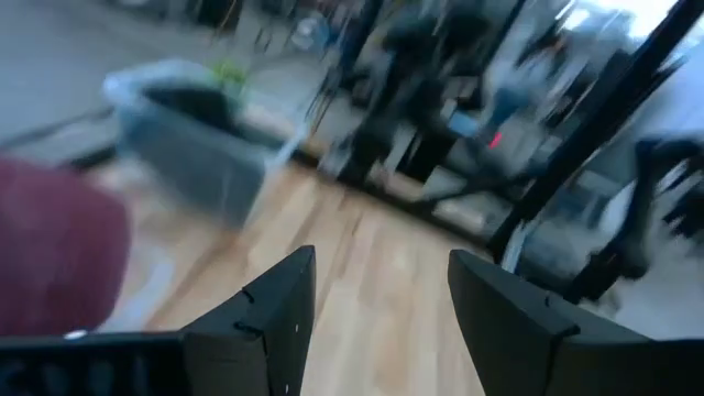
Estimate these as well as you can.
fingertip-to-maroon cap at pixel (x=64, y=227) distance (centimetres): 29.1
